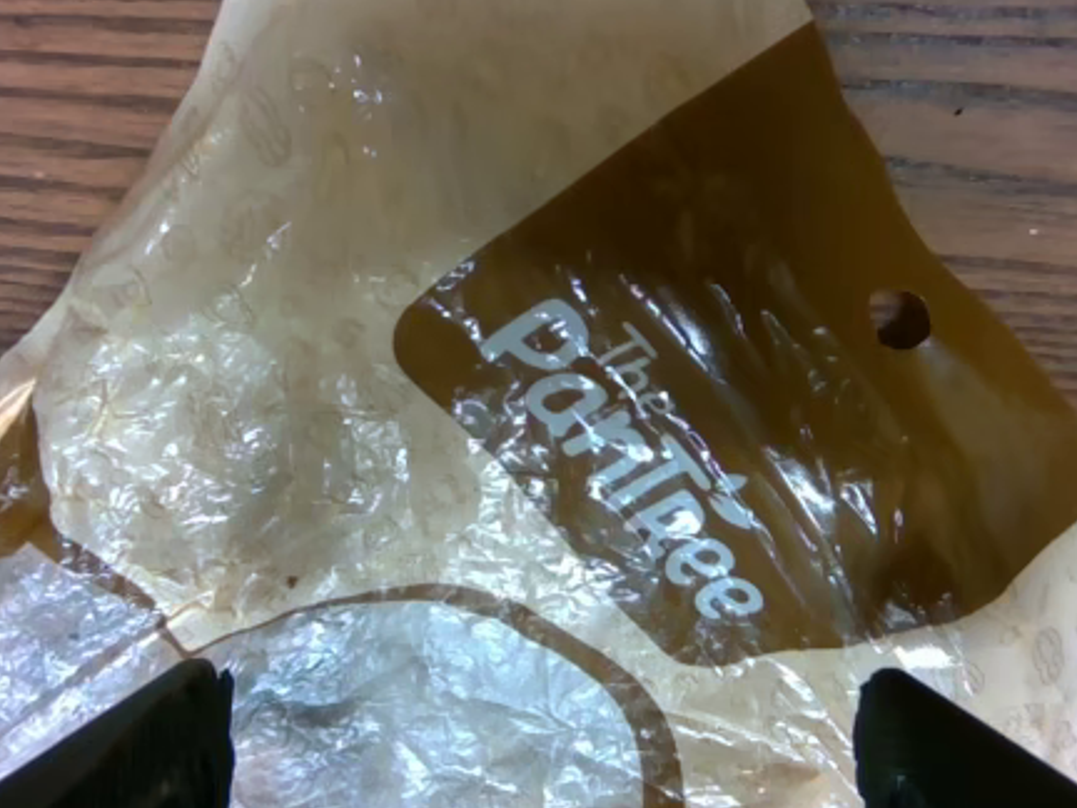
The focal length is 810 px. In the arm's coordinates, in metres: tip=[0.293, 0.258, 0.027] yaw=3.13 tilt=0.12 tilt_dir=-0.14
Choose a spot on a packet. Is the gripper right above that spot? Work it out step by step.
Packet: pixel (462, 435)
Where the gripper would land: (580, 602)
Error right in the image ≈ -0.015 m
Error up in the image ≈ 0.024 m
Image right, in the arm's axes = (cos(yaw), sin(yaw)) = (cos(3.13), sin(3.13)) = (-1.000, 0.012)
Image up, in the arm's axes = (-sin(yaw), cos(yaw)) = (-0.012, -1.000)
Move = error right × image right + error up × image up = -0.015 × (-1.000, 0.012) + 0.024 × (-0.012, -1.000) = (0.015, -0.024) m
Target = tip + move = (0.293, 0.258) + (0.015, -0.024) = (0.308, 0.234) m
Distance to move = √(0.015² + (-0.024)²) = 0.028 m
Lined up (within 0.02 m)? 0.028 ≥ 0.02, so no
